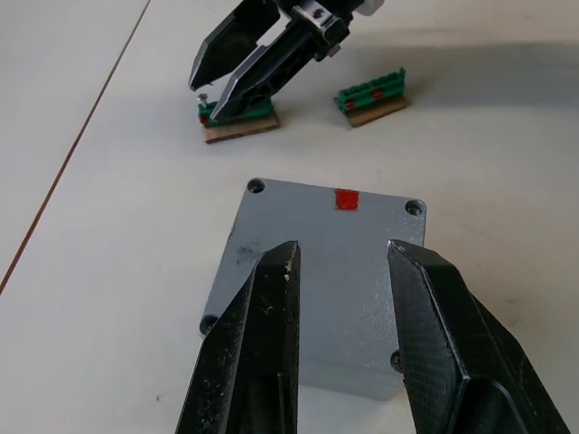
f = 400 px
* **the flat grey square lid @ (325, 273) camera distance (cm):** 15.1
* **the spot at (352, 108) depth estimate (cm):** 26.2
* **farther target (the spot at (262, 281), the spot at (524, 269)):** spot at (524, 269)
